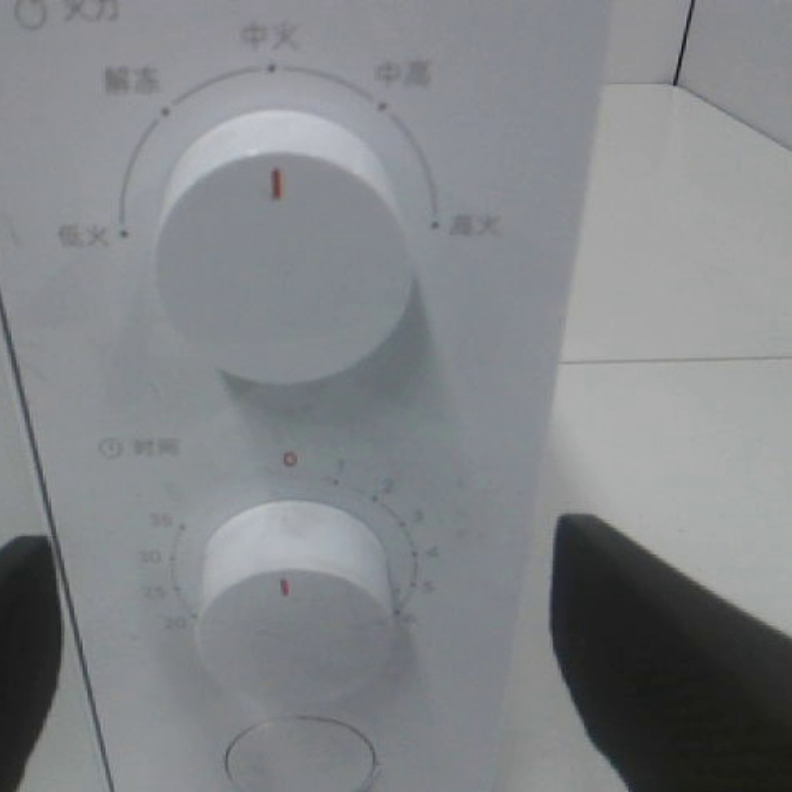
To aim directly at the power knob near (279, 243), the end effector must shift, in its own camera frame, up.
The left/right displacement of the power knob near (279, 243) relative to the tool tip is 0.2 centimetres left.
From the hand camera's perspective, the timer knob near (289, 599) is offset from the gripper centerline by 1.9 centimetres down.
